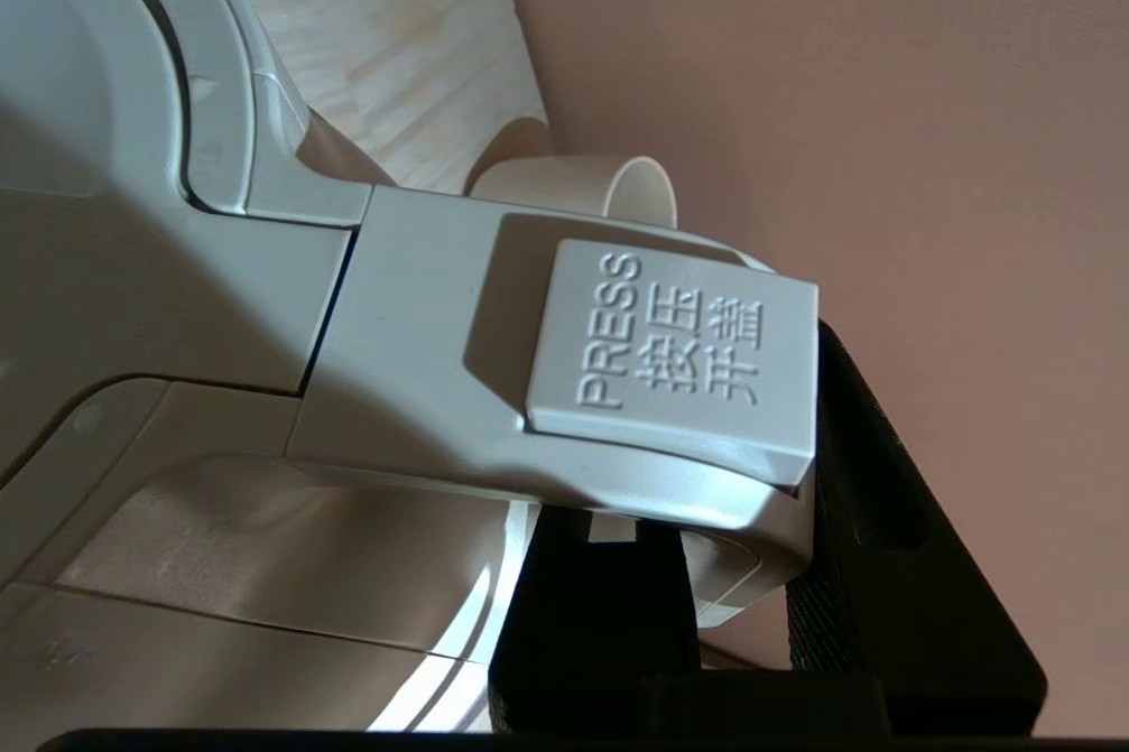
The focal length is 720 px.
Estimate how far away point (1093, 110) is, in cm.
31.7
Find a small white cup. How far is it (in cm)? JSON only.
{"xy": [586, 184], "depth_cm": 36.0}
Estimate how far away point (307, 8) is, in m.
0.312
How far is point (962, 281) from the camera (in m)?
0.403
